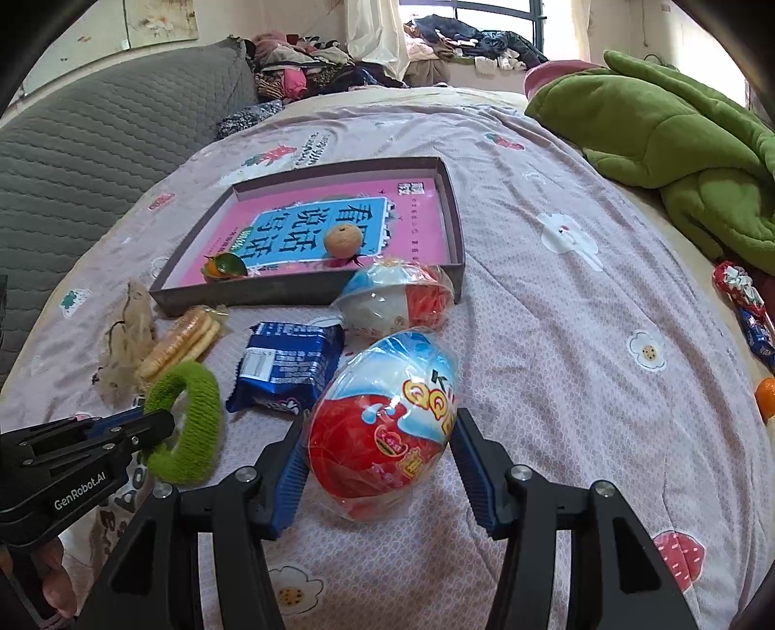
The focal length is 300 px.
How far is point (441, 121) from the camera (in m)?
0.505
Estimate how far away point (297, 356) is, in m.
0.164
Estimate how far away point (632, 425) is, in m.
0.126
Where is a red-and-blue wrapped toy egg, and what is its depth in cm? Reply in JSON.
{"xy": [388, 432], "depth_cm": 8.1}
